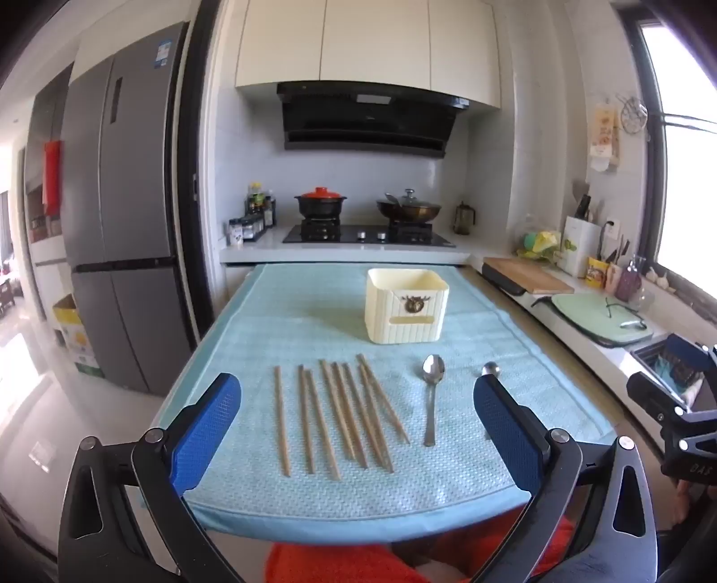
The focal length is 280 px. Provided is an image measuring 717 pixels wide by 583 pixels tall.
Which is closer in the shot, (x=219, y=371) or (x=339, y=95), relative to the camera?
(x=219, y=371)

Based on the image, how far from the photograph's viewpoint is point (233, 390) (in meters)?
0.102

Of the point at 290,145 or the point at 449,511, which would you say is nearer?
the point at 449,511

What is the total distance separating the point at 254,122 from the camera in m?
1.234

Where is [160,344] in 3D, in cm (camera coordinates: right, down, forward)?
(-92.2, 22.1, 105.4)

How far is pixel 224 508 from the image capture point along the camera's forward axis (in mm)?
222

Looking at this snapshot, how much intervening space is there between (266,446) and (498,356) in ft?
1.570

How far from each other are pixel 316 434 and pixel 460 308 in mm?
545

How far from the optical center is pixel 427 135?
4.060 feet

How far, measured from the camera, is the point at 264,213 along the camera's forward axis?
1.349m

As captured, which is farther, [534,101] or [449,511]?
[534,101]

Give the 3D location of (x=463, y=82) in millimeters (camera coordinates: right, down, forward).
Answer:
(497, -993, 924)

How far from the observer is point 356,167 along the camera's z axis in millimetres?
1417

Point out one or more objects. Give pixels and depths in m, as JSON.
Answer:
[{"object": "shiny metal spoon", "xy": [431, 395], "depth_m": 0.429}]

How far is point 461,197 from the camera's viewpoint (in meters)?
1.515

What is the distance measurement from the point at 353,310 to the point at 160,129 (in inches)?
38.59

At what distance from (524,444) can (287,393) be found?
409mm

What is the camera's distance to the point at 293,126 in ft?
3.825
